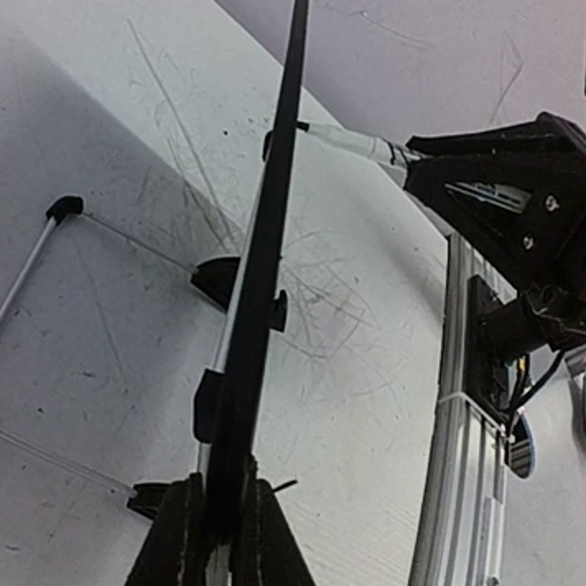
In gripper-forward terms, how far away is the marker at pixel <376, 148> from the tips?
~15.9 centimeters.
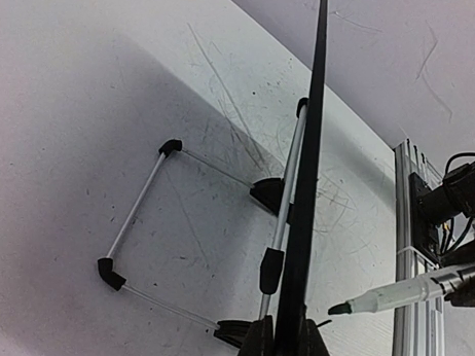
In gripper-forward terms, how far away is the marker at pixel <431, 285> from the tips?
~1.5 centimeters.
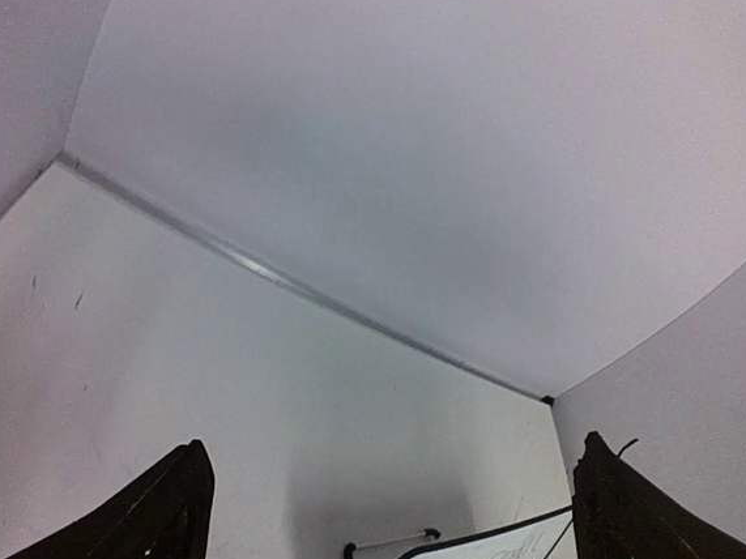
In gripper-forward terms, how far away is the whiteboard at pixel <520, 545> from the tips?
~15.8 centimeters.
